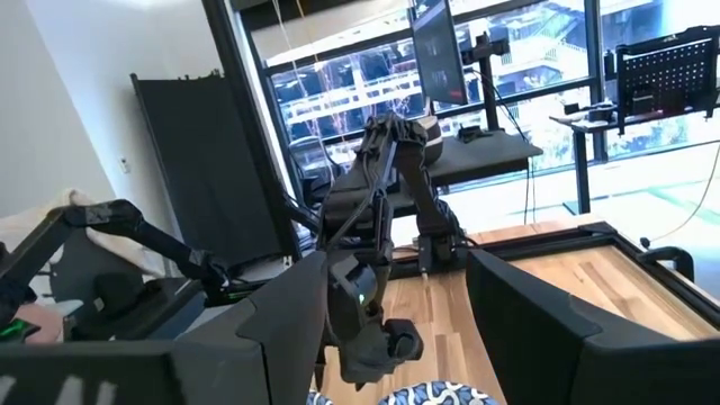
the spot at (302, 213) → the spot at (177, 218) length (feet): 8.1
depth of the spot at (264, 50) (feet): 11.5
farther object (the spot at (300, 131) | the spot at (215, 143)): spot at (300, 131)
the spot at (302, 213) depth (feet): 2.8
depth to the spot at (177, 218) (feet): 9.5
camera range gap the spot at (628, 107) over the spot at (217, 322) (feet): 6.3
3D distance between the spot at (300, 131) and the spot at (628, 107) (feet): 8.8
